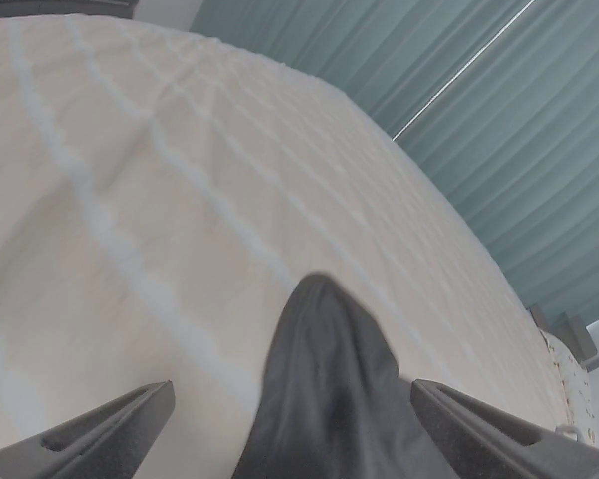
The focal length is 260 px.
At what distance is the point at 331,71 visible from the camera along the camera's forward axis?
134.8 cm

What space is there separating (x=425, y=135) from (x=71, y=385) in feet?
4.992

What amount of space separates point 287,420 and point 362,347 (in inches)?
2.92

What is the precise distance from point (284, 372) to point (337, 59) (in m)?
1.624

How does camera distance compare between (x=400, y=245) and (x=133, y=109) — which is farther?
(x=400, y=245)

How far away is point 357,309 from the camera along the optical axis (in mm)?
184

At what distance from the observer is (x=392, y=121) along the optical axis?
4.255 feet

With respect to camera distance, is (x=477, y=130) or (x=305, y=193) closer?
(x=305, y=193)

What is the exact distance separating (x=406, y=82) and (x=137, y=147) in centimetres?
144.7

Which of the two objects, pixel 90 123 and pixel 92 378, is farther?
pixel 90 123

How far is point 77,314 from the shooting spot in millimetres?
84

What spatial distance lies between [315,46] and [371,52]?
34.1cm

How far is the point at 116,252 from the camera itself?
111mm

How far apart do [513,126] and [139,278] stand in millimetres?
1579

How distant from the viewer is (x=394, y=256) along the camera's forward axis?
0.977ft

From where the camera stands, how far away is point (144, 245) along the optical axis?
12.3 cm

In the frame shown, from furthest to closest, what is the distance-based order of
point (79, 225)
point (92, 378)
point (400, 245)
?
point (400, 245) → point (79, 225) → point (92, 378)

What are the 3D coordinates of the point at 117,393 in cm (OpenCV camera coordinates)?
(-7.2, 6.0, 7.7)

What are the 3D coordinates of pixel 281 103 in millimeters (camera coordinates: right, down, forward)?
(-29, -230, 409)

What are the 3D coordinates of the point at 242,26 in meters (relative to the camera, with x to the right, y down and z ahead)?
(-0.382, -1.485, 1.485)

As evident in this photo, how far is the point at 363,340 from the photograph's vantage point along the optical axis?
166 mm

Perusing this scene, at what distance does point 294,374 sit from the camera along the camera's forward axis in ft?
0.408

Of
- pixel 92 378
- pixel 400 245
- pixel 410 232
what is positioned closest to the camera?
pixel 92 378
